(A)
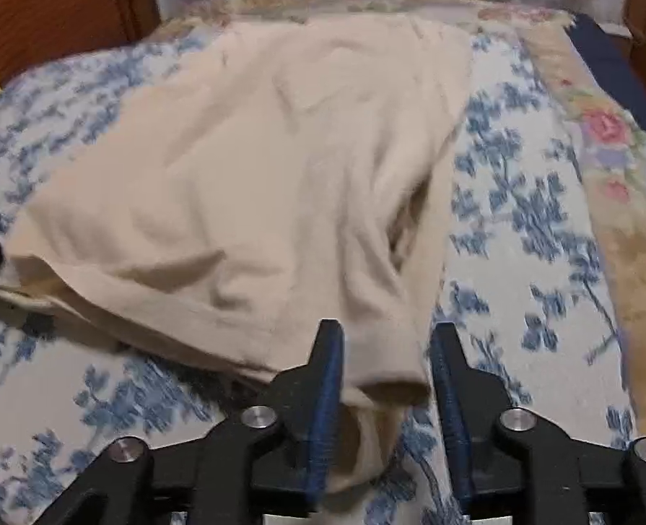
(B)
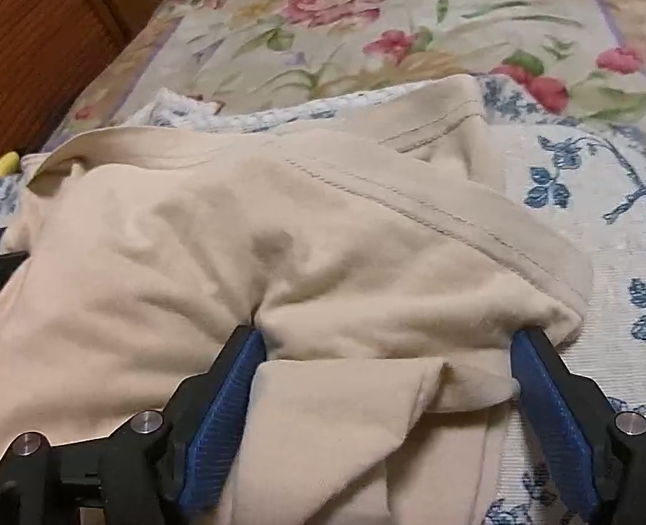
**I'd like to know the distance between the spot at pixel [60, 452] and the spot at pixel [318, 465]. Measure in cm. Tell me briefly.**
The distance is about 5.4 cm.

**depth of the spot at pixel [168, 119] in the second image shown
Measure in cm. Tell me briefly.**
Its depth is about 72.5 cm.

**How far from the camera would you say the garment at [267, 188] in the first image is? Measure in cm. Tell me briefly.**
Depth: 20.9 cm.

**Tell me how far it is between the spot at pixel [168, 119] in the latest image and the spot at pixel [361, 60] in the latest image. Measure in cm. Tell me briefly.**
Estimated: 35.0 cm.

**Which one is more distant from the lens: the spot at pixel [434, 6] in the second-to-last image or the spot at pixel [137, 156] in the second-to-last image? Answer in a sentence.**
My answer is the spot at pixel [434, 6] in the second-to-last image.

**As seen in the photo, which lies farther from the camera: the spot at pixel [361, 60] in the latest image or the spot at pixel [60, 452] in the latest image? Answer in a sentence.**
The spot at pixel [361, 60] in the latest image is further away.

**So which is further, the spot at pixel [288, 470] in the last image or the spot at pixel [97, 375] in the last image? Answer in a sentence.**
The spot at pixel [97, 375] in the last image is the farther one.

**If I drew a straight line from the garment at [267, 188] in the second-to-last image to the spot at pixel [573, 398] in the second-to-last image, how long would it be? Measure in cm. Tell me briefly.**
I'd say 16.4 cm.

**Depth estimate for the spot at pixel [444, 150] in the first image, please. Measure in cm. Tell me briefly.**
25.6 cm or so.

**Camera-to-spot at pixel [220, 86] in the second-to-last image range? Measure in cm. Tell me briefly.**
It's 28.5 cm away.

